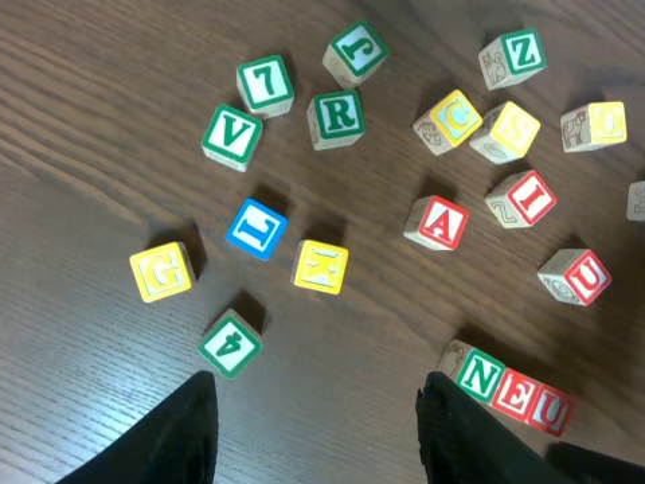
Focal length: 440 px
measured depth of pixel (x=563, y=377): 343 mm.
pixel (x=40, y=88) to pixel (x=101, y=339) straight line: 169 mm.
more distant: pixel (x=101, y=339) or pixel (x=429, y=67): Pixel (x=429, y=67).
pixel (x=301, y=312) distance to camera: 307 mm.
range to pixel (x=316, y=93): 312 mm.
depth reading for pixel (x=167, y=198): 292 mm.
camera-to-pixel (x=40, y=88) distance: 279 mm.
